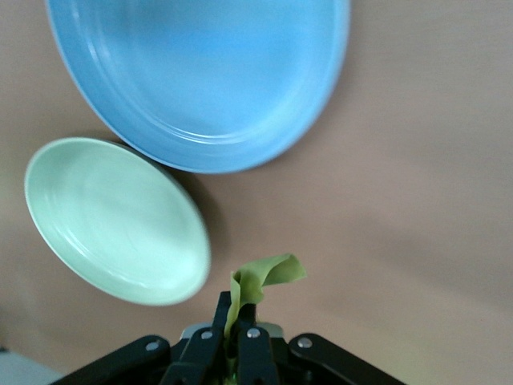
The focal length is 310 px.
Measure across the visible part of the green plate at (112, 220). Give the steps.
Real size ≈ 19.7 cm
Opposite edges: (29, 162), (205, 279)
Apparent size = √((205 − 29)² + (279 − 162)²) = 211 px
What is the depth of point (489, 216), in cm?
23.3
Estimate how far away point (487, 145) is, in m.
0.210
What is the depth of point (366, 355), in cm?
33.7
